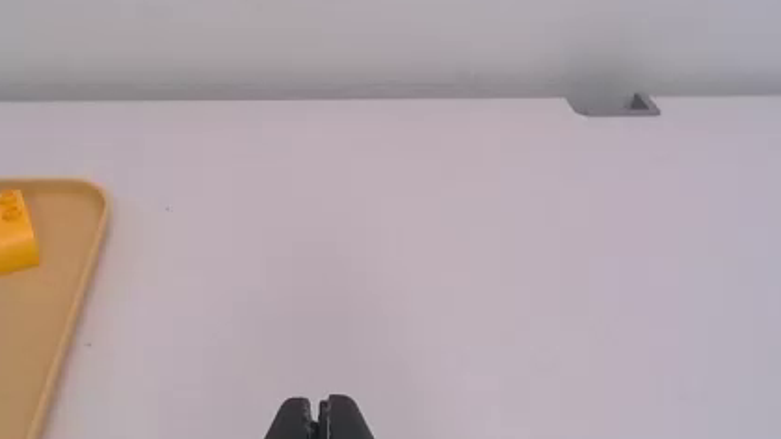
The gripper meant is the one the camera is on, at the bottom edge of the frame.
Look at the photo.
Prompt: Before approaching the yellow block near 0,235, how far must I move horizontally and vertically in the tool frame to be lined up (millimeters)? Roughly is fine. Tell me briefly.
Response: It's 164mm to the left and 127mm down.

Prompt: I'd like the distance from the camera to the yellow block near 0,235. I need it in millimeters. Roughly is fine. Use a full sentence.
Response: The estimated depth of the yellow block near 0,235 from the camera is 386mm.

